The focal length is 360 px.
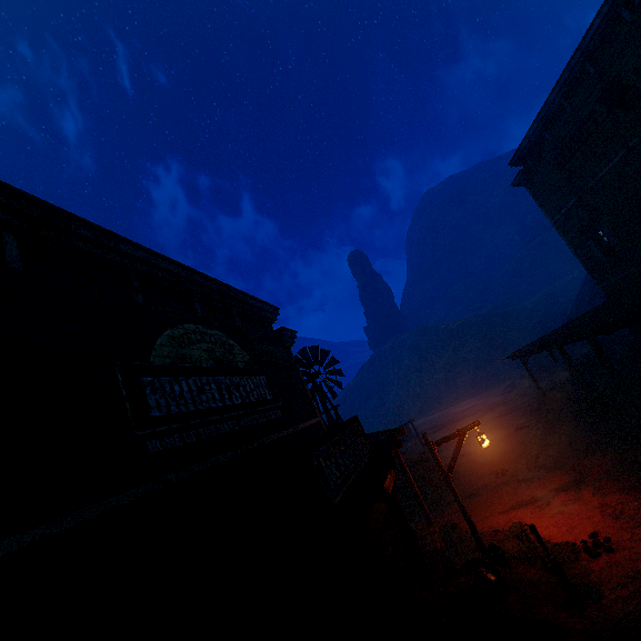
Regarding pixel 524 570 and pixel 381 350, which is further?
pixel 381 350

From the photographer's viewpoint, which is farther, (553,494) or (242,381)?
(553,494)

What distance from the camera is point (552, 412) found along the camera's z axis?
1941 cm

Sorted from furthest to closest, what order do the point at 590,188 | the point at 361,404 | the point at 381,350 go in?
the point at 381,350, the point at 361,404, the point at 590,188

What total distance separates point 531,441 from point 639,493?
8146 mm

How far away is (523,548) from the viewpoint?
8585 mm

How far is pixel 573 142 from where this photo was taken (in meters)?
14.8

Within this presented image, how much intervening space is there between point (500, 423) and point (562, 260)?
191 ft

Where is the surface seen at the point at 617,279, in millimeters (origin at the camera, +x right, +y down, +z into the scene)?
(13726, -1904, 15983)

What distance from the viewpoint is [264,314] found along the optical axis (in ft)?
36.4

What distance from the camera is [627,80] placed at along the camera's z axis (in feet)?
38.4

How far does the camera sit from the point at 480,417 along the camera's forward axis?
94.0ft

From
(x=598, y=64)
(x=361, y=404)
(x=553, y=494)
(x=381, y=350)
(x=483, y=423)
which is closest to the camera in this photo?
(x=553, y=494)

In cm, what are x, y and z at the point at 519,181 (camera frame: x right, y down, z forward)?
(1086, -759, 1888)

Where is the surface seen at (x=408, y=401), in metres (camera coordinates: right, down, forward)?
(13.57, 12.54, 55.05)

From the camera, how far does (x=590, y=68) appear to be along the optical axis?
12610 millimetres

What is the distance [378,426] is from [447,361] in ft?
57.0

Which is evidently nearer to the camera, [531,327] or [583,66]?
[583,66]

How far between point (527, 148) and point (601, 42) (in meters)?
5.44

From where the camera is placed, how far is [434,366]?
54.3 m

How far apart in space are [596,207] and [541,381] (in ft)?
65.6

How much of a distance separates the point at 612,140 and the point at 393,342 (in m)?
63.7

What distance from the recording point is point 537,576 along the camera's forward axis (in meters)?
7.80
